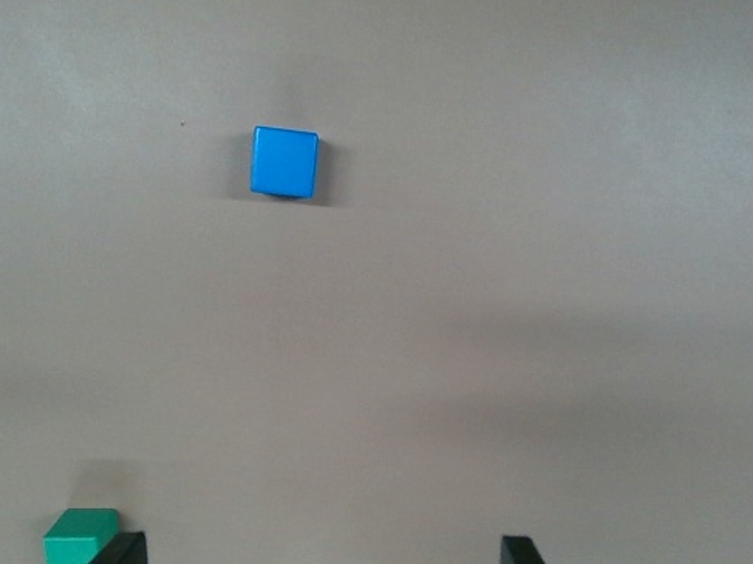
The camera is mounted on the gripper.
[INFO] estimated width of the blue block at (285, 153) (metres): 0.049
[INFO] the blue block at (285, 153) depth (from camera) (metres): 0.462
[INFO] real distance the blue block at (285, 153) to the green cube at (82, 530) (metres): 0.386
